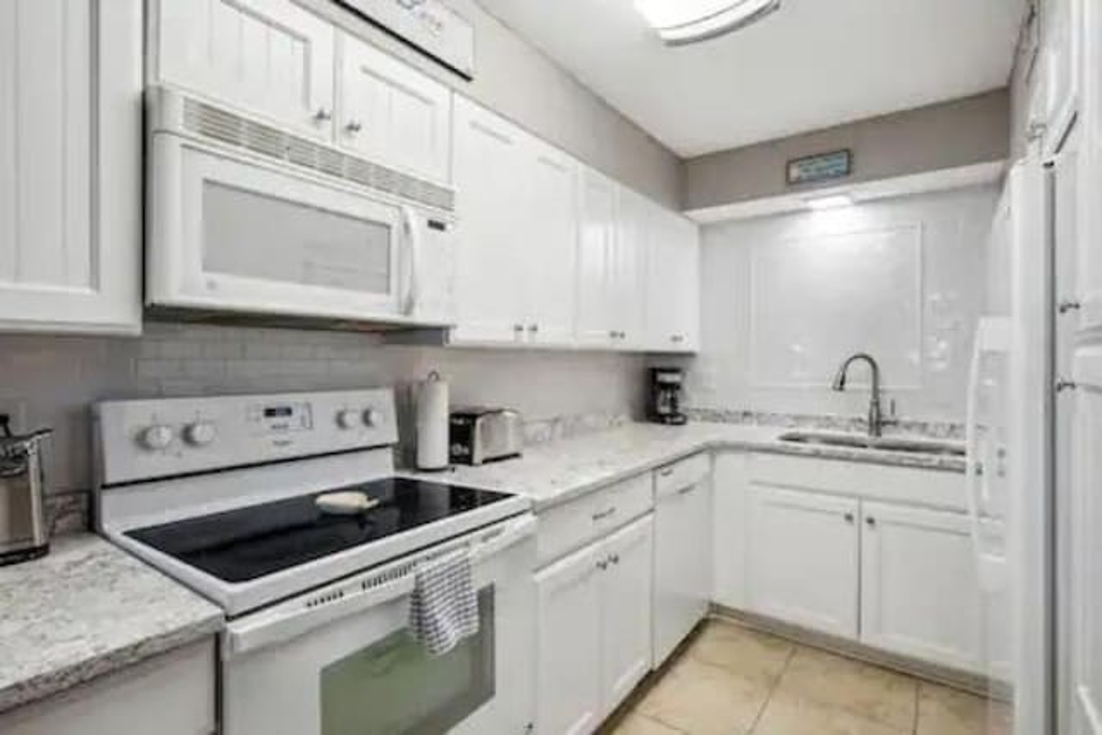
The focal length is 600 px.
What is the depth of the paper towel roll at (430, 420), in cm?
191.9
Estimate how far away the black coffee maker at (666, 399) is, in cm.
341.8
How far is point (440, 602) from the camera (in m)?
1.235
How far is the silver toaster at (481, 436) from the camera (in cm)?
206.6
